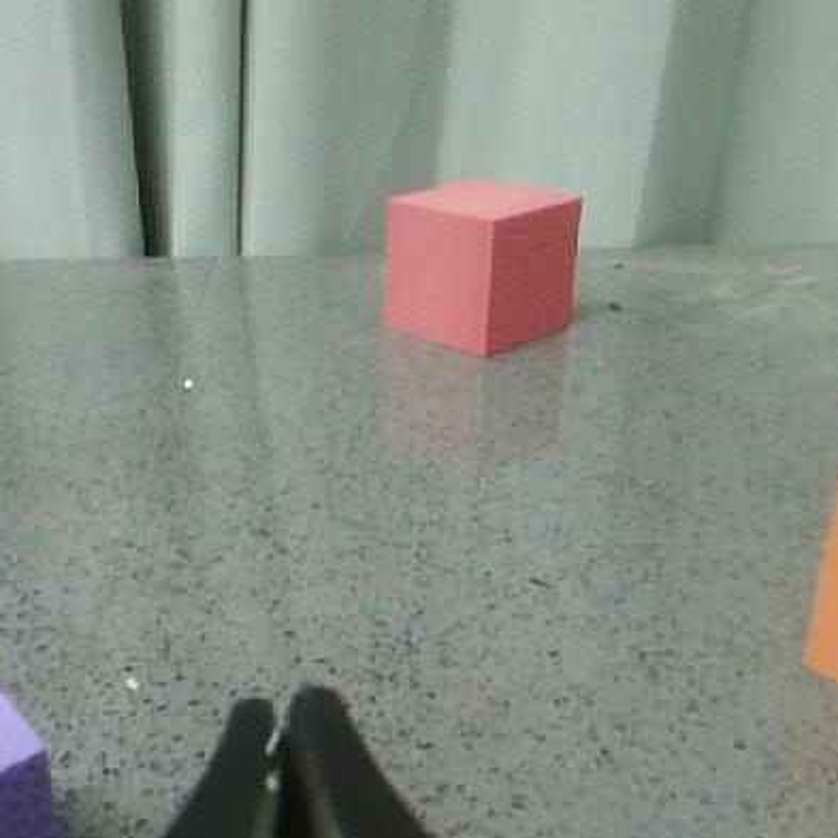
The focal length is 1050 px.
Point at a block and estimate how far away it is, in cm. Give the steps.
Location: (476, 250)
Edges: (387, 259), (571, 277)
Size in the image = √((571 - 387)² + (277 - 259)²) = 185 px
True size ≈ 8.3 cm
Depth = focal length × true size / size in the image = 1050 × 8.3 / 185 = 47.1 cm
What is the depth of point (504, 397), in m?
0.417
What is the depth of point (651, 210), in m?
0.605
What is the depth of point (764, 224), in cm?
62.6
